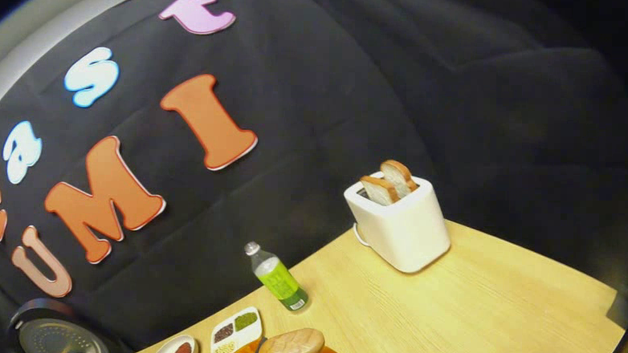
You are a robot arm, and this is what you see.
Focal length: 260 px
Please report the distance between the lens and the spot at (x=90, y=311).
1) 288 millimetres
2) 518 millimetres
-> 2) 518 millimetres
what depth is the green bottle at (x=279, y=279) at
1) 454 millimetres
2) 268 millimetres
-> 1) 454 millimetres
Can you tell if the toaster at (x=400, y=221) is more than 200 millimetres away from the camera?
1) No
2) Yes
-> 2) Yes
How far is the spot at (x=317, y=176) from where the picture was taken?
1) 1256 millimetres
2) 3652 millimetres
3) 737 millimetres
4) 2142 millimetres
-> 3) 737 millimetres
